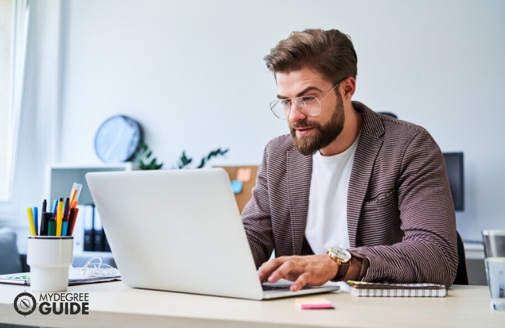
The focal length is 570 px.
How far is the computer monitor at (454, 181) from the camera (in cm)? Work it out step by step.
Edges: (452, 152), (459, 212)
Actual size across the line of sight: about 34.4 cm
Size in pixels = sqrt((459 - 452)^2 + (212 - 152)^2) = 60 px
Distance = focal length * actual size / size in pixels = 570 * 34.4 / 60 = 326.8 cm
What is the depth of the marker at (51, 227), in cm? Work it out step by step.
Edges: (52, 217), (51, 236)
Actual size across the line of sight: about 3.3 cm
Size in pixels = sqrt((52 - 51)^2 + (236 - 217)^2) = 19 px
Distance = focal length * actual size / size in pixels = 570 * 3.3 / 19 = 99.0 cm
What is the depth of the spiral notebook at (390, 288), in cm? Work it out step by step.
Edges: (346, 288), (447, 292)
Actual size across the line of sight: about 18.1 cm
Size in pixels = sqrt((447 - 346)^2 + (292 - 288)^2) = 101 px
Distance = focal length * actual size / size in pixels = 570 * 18.1 / 101 = 102.1 cm
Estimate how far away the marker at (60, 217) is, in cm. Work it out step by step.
Edges: (60, 198), (58, 236)
Actual size across the line of sight: about 6.8 cm
Size in pixels = sqrt((60 - 58)^2 + (236 - 198)^2) = 38 px
Distance = focal length * actual size / size in pixels = 570 * 6.8 / 38 = 102.0 cm
